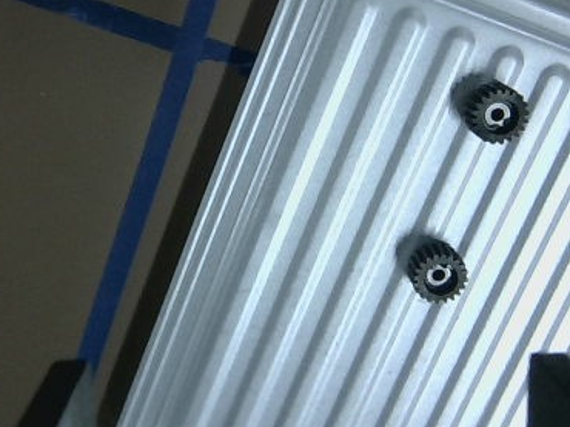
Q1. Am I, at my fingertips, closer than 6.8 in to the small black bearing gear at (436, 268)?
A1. yes

